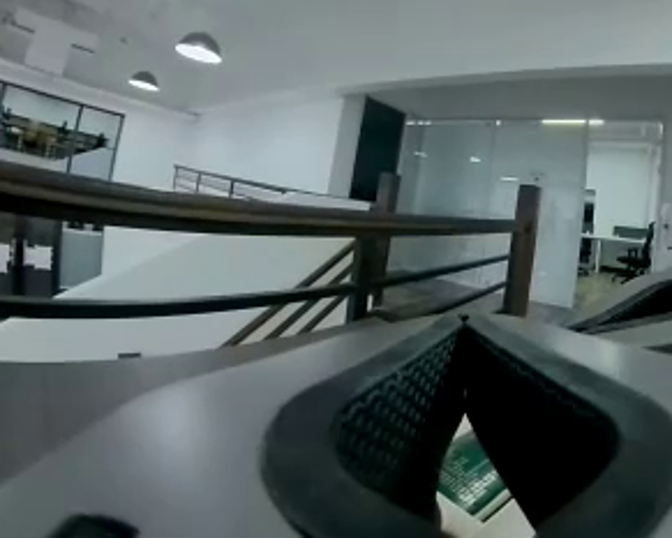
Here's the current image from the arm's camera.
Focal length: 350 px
Operator: Estimate the camera's range to pixel 234,257. Roughly is fine. Say it as you would aloud.
Robot: two hundred fifty-eight centimetres
Operator: Measure how far pixel 663,93 and pixel 234,257 are from each other. Roughly is fine. Say it as you would aloud.
Robot: four hundred fifty centimetres
Operator: please estimate depth for pixel 204,21
Roughly is fine. Say it as you would aloud.
Robot: five hundred fourteen centimetres
Operator: depth of pixel 139,79
Roughly is fine. Say it as you would aloud.
Robot: five hundred sixty-one centimetres
Operator: What depth does the camera see pixel 169,63 at? Roughly is fine. Say it as you would aloud.
Robot: six hundred thirty-three centimetres
Operator: Which one is more in the foreground, pixel 264,21 or pixel 663,93?
Robot: pixel 663,93
Operator: Pixel 227,174 — depth? Roughly is fine. Say it as you would aloud.
Robot: five hundred ninety-nine centimetres
Operator: How far from pixel 227,174 is pixel 139,79? Roughly is fine. Say it as you would aloud.
Robot: two hundred thirty-six centimetres
